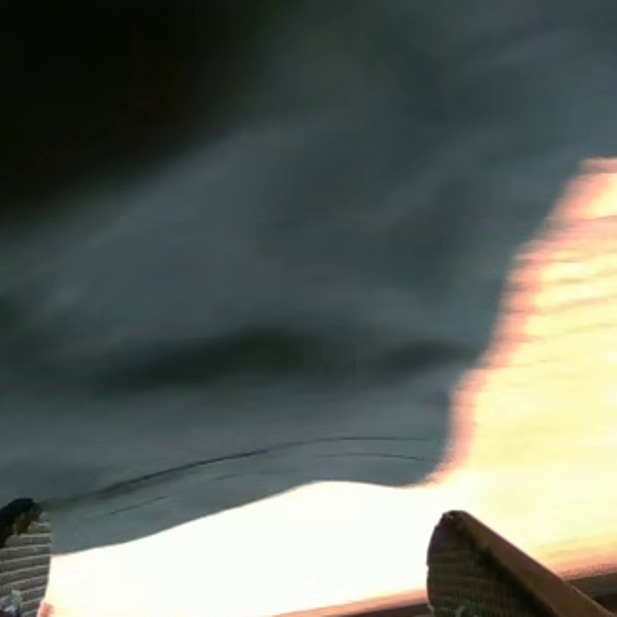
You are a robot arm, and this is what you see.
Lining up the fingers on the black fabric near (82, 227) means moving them 2 cm left and 4 cm up.
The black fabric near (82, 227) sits 10 cm from the camera.
